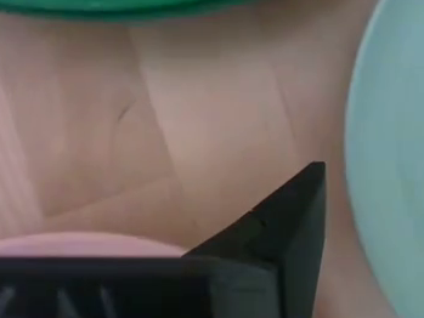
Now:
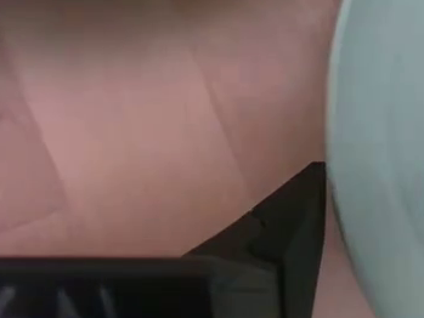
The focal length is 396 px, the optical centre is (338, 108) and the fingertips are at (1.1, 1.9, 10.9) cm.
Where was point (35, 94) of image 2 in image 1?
[156, 91]
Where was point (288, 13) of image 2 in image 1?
[344, 35]
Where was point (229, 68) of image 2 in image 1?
[296, 75]
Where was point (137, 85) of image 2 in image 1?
[229, 87]
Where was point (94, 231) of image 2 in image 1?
[189, 193]
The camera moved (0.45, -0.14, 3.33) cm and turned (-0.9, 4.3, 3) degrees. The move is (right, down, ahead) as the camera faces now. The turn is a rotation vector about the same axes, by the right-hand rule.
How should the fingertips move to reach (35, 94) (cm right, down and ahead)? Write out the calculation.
Same point in image 1: (156, 91)
Lens distortion: small
Corrected for the turn = (156, 91) rotated by (0.9, -4.3, -3) degrees = (118, 95)
Shift in x = 118 − 35 = 83 px
Pixels from centre = 118 − 338 = -220 px
Depth = (focal length × move right − pixels from centre × move ahead) / shift = (396 × 0.45 − (-220) × 3.33) / 83 = (178.2 − (-732.6)) / 83 = 910.8 / 83 = 11.0 cm
Right of the camera = (x − centre x) × depth / focal length = (35 − 338) × 11.0 / 396 = -8.4 cm
Down from the camera = (y − centre y) × depth / focal length = (94 − 108) × 11.0 / 396 = -0.4 cm
Offset = (right, down, depth) − fingertips = (-8.4, -0.4, 11.0) − (1.1, 1.9, 10.9) = (-9.5, -2.3, 0.1) cm
Between the fingers? no
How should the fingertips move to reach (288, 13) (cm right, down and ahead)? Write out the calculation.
Same point in image 1: (344, 35)
Lens distortion: small
Corrected for the turn = (344, 35) rotated by (0.9, -4.3, -3) degrees = (310, 29)
Shift in x = 310 − 288 = 22 px
Pixels from centre = 310 − 338 = -28 px
Depth = (focal length × move right − pixels from centre × move ahead) / shift = (396 × 0.45 − (-28) × 3.33) / 22 = (178.2 − (-93.24)) / 22 = 271.44 / 22 = 12.3 cm
Right of the camera = (x − centre x) × depth / focal length = (288 − 338) × 12.3 / 396 = -1.6 cm
Down from the camera = (y − centre y) × depth / focal length = (13 − 108) × 12.3 / 396 = -3.0 cm
Offset = (right, down, depth) − fingertips = (-1.6, -3.0, 12.3) − (1.1, 1.9, 10.9) = (-2.7, -4.9, 1.4) cm
Between the fingers? no
